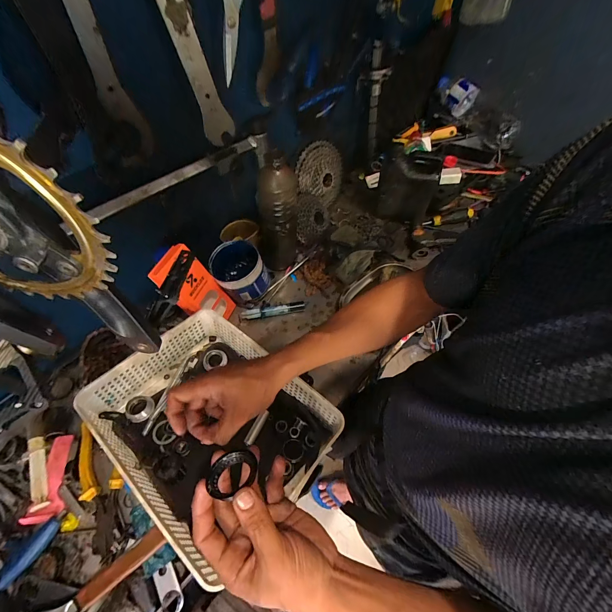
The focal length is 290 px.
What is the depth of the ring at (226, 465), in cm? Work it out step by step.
Edge pixels: (231, 450), (230, 499)
Real span parallel to the image plane ~ 4.7 cm
Span in pixels = sqrt((231 - 230)**2 + (499 - 450)**2) = 49 px
Distance = focal length * real span / span in pixels = 290 * 4.7 / 49 = 27.8 cm
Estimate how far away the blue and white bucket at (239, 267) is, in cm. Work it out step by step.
Edge pixels: (221, 244), (260, 297)
Real span parallel to the image plane ~ 13.9 cm
Span in pixels = sqrt((260 - 221)**2 + (297 - 244)**2) = 66 px
Distance = focal length * real span / span in pixels = 290 * 13.9 / 66 = 61.1 cm
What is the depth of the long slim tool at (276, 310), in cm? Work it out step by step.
Edge pixels: (239, 316), (306, 304)
Real span parallel to the image plane ~ 14.7 cm
Span in pixels = sqrt((306 - 239)**2 + (316 - 304)**2) = 68 px
Distance = focal length * real span / span in pixels = 290 * 14.7 / 68 = 62.7 cm
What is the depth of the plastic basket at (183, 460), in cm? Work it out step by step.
Edge pixels: (77, 392), (223, 589)
Real span parallel to the image plane ~ 38.6 cm
Span in pixels = sqrt((223 - 77)**2 + (589 - 392)**2) = 245 px
Distance = focal length * real span / span in pixels = 290 * 38.6 / 245 = 45.7 cm
